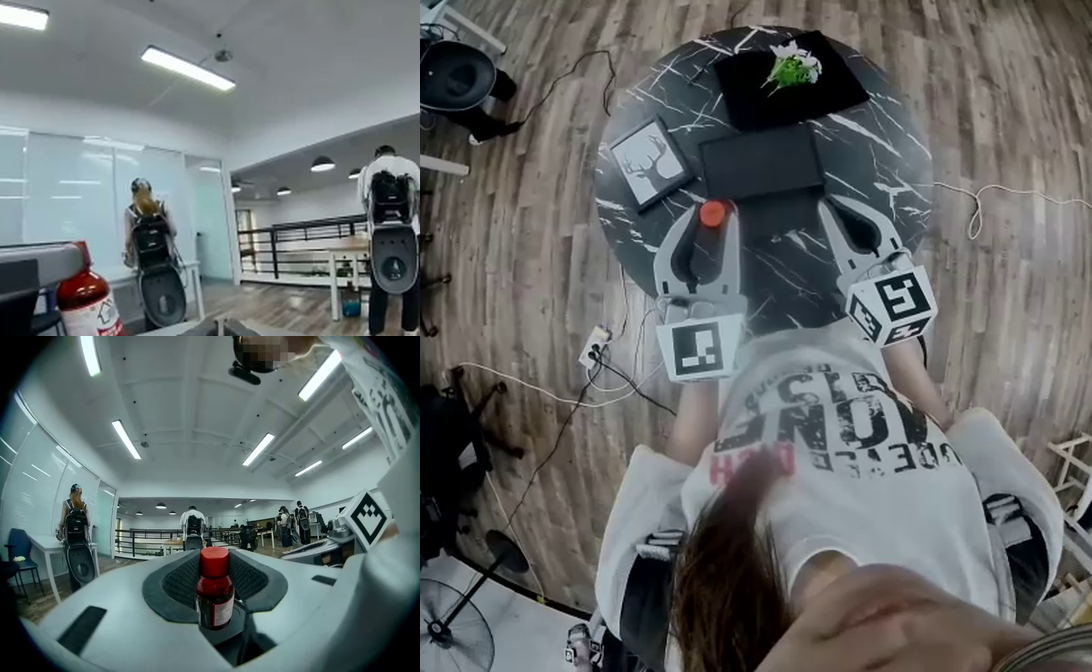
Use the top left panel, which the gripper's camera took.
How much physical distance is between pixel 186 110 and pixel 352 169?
4340 millimetres

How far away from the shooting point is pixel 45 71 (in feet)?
9.033

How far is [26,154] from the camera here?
7.711ft

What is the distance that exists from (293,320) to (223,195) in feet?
8.091

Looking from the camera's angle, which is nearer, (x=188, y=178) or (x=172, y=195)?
(x=172, y=195)

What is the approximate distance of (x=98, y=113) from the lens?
3090mm

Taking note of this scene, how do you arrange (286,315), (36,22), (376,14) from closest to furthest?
(36,22) < (286,315) < (376,14)

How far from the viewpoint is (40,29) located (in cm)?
242.6

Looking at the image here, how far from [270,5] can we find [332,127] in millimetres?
1804

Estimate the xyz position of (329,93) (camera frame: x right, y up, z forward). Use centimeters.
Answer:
(169.0, 111.6, 315.6)

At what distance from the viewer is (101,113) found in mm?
3120

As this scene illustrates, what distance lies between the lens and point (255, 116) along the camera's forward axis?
412.4cm

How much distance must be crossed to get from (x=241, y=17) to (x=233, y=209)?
3005mm

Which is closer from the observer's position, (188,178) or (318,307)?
(318,307)

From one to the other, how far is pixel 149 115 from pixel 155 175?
967mm

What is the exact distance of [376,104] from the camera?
8.737 feet

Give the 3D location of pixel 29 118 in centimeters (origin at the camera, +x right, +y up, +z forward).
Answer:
(-216.0, 66.9, 250.1)

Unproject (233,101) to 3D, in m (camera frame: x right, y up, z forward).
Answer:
(0.442, 1.300, 4.551)

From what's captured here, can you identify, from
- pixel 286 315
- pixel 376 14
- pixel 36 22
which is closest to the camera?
pixel 36 22

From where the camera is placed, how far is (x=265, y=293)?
3.096m

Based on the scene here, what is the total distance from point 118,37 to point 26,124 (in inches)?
61.15

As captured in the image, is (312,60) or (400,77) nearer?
(400,77)

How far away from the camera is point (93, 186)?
2757 mm
